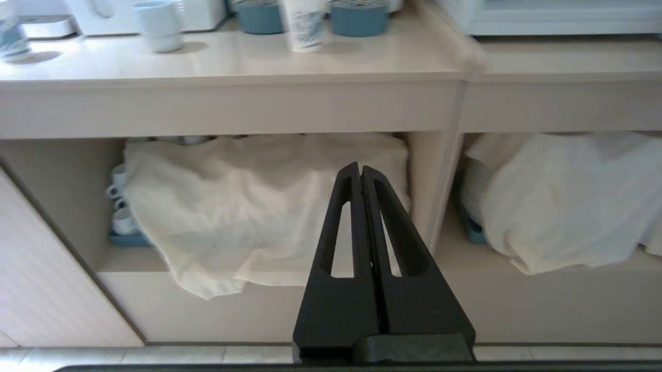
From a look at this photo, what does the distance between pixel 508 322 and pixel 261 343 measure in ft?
2.454

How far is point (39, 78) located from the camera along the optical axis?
0.520m

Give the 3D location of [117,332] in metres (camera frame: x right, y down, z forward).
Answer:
(-0.647, 0.432, 0.997)

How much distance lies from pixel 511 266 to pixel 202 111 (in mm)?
776

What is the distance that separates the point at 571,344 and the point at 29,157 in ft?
4.979

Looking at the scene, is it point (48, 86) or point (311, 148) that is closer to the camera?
point (48, 86)

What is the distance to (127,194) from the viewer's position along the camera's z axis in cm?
83.0

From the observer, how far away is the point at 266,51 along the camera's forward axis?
1.944ft

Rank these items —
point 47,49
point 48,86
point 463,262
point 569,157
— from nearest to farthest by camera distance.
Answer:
point 48,86, point 47,49, point 569,157, point 463,262

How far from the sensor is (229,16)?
0.801 metres

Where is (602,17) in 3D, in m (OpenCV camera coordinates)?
(0.454, -0.288, 0.568)

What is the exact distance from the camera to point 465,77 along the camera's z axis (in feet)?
1.650

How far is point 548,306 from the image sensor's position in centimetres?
91.1

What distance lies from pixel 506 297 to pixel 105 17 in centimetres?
113.7

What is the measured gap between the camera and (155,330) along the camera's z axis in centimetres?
101.7

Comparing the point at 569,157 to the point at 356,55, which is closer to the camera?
the point at 356,55

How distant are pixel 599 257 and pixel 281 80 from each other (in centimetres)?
85.9

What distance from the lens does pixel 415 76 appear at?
0.505m

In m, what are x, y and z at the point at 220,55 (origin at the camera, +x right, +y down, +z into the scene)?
(-0.198, -0.234, 0.588)

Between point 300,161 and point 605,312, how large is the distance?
0.939 m

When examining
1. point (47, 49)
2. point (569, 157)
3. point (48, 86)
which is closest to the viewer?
point (48, 86)

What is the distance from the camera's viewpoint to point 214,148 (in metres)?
0.867

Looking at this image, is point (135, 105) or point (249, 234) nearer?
point (135, 105)
